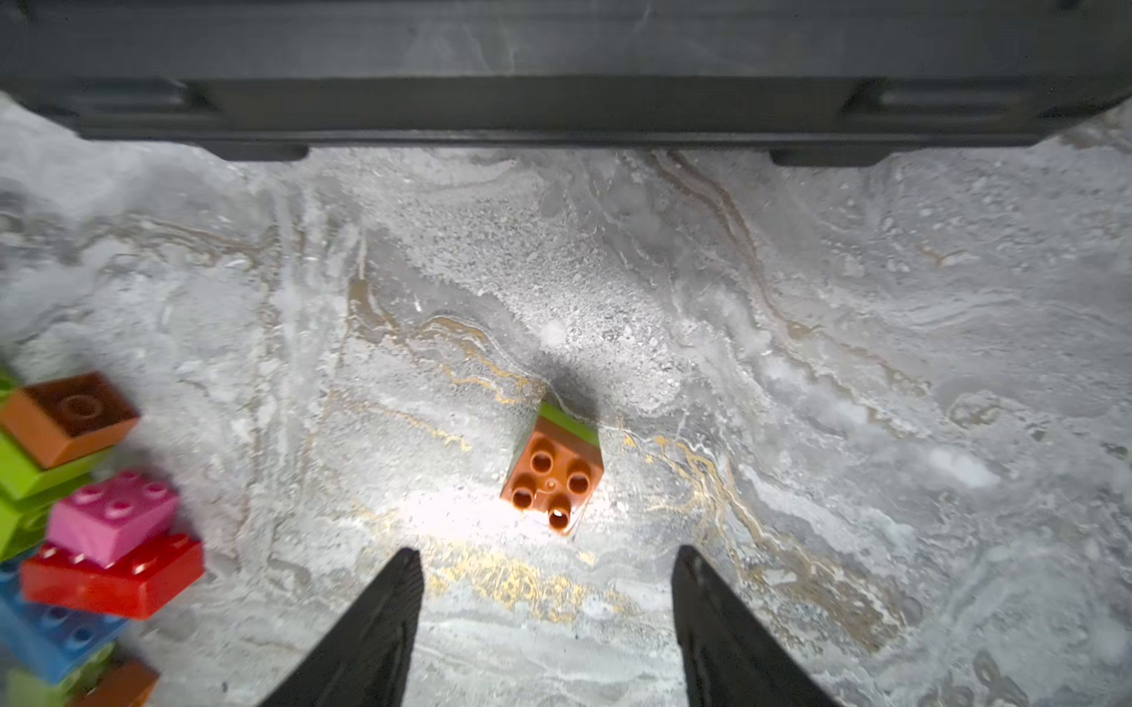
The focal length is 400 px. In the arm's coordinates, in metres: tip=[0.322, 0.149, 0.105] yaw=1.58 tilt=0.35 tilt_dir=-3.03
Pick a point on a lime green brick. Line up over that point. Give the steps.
Lime green brick: pixel (548, 410)
Going straight down, the gripper lands at: (557, 466)
Gap right in the image: about -0.005 m
Gap up in the image: about 0.013 m
Image right, in the arm's axes = (cos(yaw), sin(yaw)) = (cos(1.58), sin(1.58)) = (-0.009, 1.000)
Image up, in the arm's axes = (-sin(yaw), cos(yaw)) = (-1.000, -0.009)
Move = gap right * image right + gap up * image up = -0.005 * (-0.009, 1.000) + 0.013 * (-1.000, -0.009) = (-0.013, -0.005) m
Goal = tip + move = (0.322, 0.149) + (-0.013, -0.005) = (0.309, 0.144) m
Distance to move = sqrt((-0.013)^2 + (-0.005)^2) = 0.014 m
Lined up before the move (within 0.02 m)? 0.014 < 0.02, so yes
